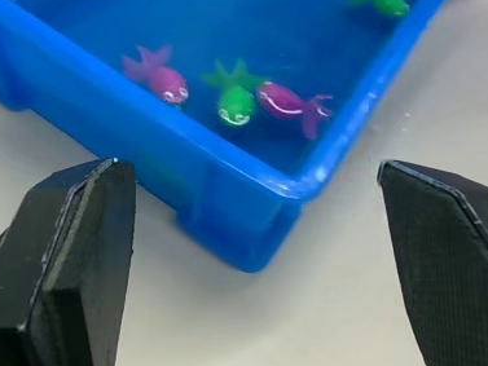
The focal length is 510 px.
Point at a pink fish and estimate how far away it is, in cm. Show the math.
Position in the image: (277, 100)
Edges: (265, 82), (323, 119)
Size in pixels = sqrt((323 - 265)^2 + (119 - 82)^2) = 69 px
Physical size ≈ 3.5 cm
Distance from the camera = focal length * physical size / size in pixels = 510 * 3.5 / 69 = 25.9 cm
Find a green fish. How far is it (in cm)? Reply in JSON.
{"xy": [237, 86], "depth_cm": 26.2}
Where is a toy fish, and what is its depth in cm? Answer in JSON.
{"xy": [387, 1], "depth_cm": 30.2}
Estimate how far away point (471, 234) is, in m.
0.066
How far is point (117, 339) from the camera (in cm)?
7.4
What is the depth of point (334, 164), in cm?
17.6
